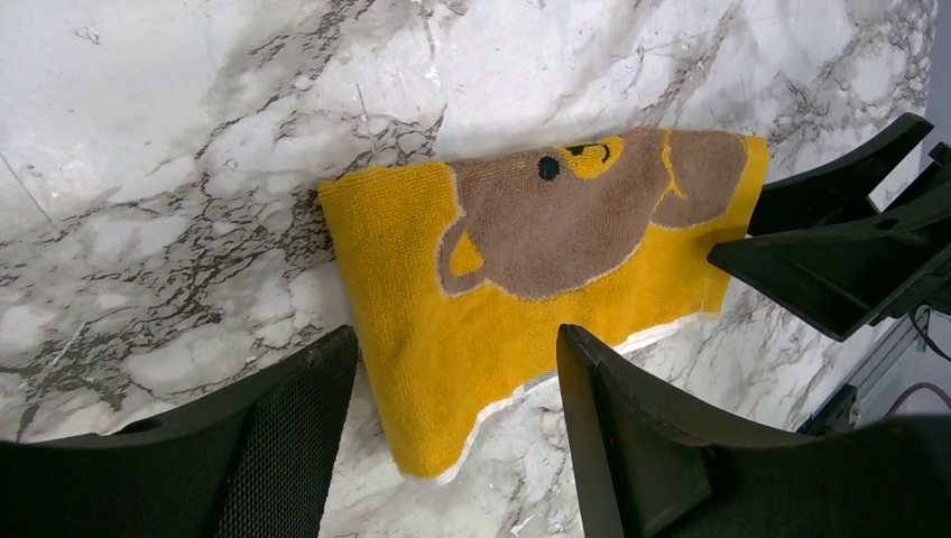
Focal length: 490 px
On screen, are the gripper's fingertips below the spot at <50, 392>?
No.

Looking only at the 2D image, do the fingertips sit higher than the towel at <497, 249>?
No.

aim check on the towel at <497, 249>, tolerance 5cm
Yes.

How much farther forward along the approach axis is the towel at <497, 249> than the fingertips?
Around 6.4cm.

